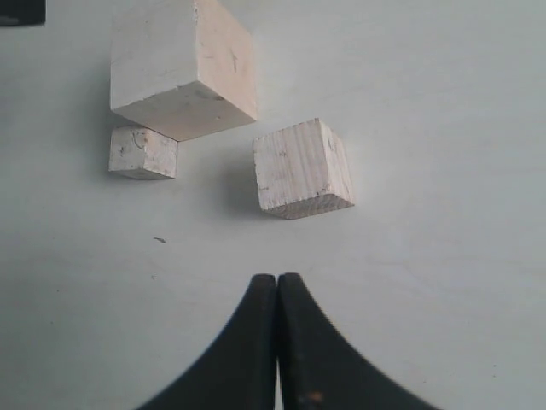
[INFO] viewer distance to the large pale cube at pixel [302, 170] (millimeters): 264
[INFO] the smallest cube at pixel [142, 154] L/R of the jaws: left
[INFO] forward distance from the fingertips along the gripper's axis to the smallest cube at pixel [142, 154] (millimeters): 233
